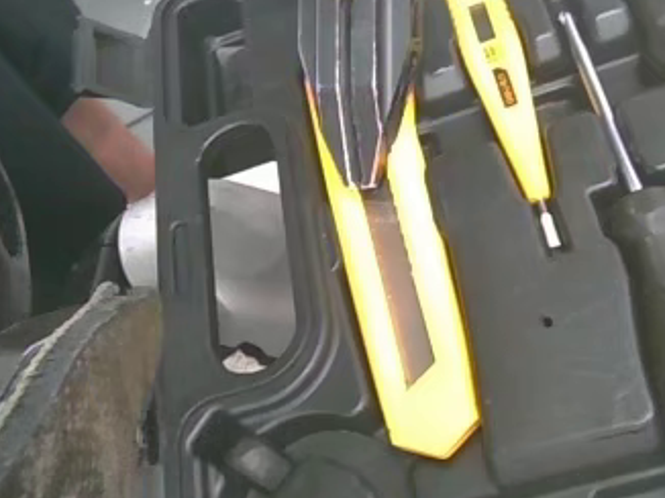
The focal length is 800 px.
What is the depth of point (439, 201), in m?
0.221
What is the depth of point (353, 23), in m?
0.215
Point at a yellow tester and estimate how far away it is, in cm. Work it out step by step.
Pixel: (490, 43)
Opposite edges: (481, 96), (529, 79)
Span in pixels = √((529 − 481)² + (96 − 79)²) = 51 px
True span ≈ 1.4 cm
Depth = focal length × true span ÷ span in pixels = 800 × 1.4 ÷ 51 = 22.0 cm
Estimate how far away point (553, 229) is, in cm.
20.7
